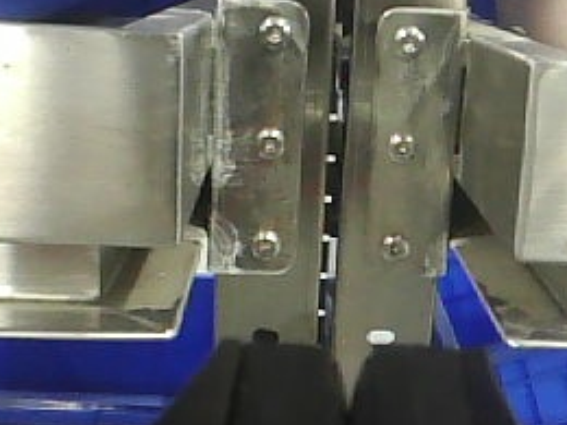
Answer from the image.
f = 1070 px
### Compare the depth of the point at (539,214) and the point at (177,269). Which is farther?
the point at (177,269)

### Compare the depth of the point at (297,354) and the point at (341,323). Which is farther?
the point at (341,323)

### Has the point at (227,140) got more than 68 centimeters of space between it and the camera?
no

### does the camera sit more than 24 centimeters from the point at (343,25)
yes

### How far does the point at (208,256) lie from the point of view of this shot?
approx. 45.3 centimeters

